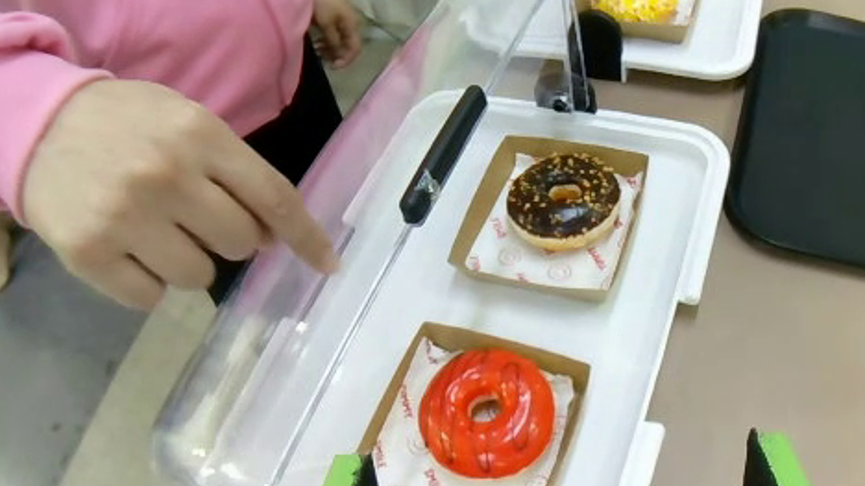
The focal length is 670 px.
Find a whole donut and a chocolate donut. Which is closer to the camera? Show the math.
Whole donut: at (470, 446), depth ≈ 41.9 cm
Chocolate donut: at (566, 200), depth ≈ 54.1 cm
Comparison: 41.9 < 54.1
Answer: whole donut
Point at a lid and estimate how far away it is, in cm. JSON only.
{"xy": [237, 414], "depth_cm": 30.6}
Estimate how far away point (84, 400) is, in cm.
164.7
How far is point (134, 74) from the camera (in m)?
0.586
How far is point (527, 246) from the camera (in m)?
0.546
